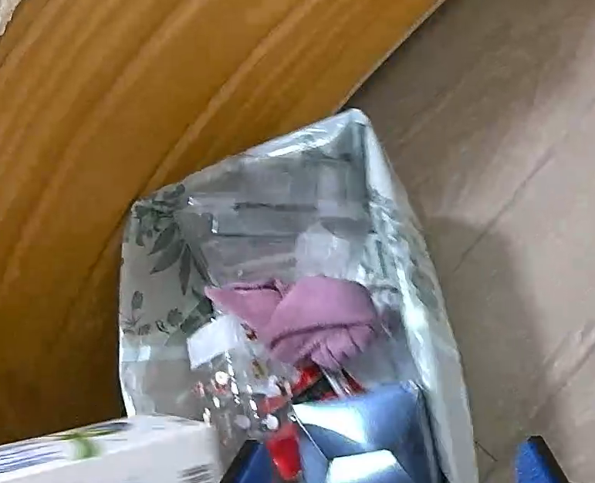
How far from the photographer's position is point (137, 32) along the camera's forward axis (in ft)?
0.914

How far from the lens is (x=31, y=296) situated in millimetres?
330

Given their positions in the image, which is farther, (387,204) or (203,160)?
(203,160)

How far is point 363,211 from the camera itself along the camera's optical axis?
336 millimetres

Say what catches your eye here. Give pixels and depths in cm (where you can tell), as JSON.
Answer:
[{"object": "bin", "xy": [445, 369], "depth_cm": 22.7}, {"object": "dark blue box", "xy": [368, 461]}, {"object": "purple cloth", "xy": [322, 315], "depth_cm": 29.7}]

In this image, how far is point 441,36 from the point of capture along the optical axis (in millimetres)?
489

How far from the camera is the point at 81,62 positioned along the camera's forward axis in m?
0.264

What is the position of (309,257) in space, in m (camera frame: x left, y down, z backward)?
(-0.009, 0.012, -0.371)

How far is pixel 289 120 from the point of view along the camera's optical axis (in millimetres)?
425

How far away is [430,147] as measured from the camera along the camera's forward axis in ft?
1.488

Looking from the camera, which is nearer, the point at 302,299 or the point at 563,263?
the point at 302,299

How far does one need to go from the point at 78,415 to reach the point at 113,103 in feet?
1.052

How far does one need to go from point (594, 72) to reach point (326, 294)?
35.9cm

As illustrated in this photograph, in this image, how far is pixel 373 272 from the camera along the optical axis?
359 millimetres

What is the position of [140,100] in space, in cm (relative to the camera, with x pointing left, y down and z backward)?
(11.3, -10.1, -31.2)

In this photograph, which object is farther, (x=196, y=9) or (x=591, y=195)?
(x=591, y=195)

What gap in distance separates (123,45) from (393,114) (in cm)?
29.8

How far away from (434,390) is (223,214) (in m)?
0.202
